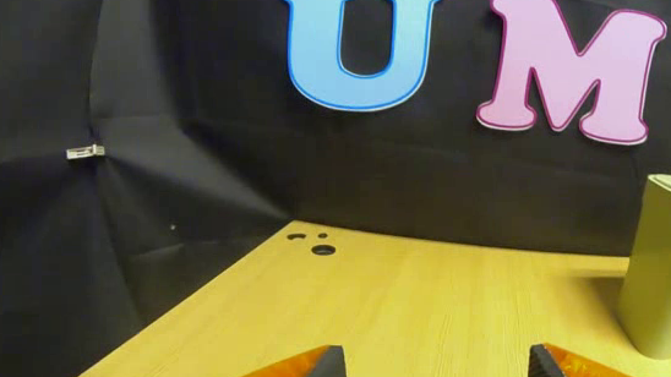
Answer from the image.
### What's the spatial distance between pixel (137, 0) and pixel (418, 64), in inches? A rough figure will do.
28 in.

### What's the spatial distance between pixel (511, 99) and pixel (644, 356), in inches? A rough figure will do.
23 in.

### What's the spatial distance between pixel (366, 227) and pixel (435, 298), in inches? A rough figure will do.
12 in.

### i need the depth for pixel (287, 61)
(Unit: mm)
788 mm.

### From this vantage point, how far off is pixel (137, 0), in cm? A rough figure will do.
78 cm.

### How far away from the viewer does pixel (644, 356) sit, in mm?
412 mm.

